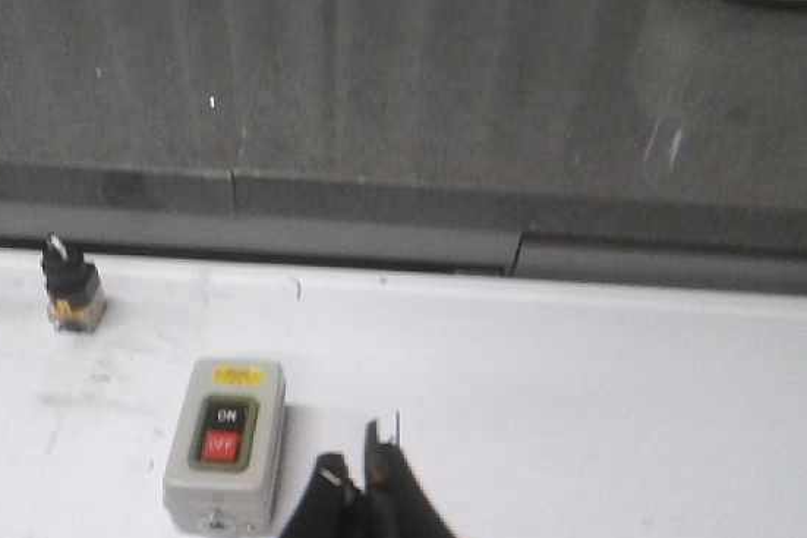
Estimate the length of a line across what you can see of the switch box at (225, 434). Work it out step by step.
Physical size ≈ 10.2 cm
Opposite edges: (213, 534), (235, 361)
Size in the image = √((235 - 213)² + (534 - 361)²) = 174 px
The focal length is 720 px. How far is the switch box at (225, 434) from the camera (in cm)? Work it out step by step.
Distance from the camera = focal length × physical size / size in the image = 720 × 10.2 / 174 = 42.2 cm
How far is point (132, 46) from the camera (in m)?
0.670
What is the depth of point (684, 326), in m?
0.554
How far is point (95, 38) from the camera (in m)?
0.678
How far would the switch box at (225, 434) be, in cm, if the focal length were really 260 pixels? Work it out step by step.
Distance from the camera = focal length × physical size / size in the image = 260 × 10.2 / 174 = 15.2 cm
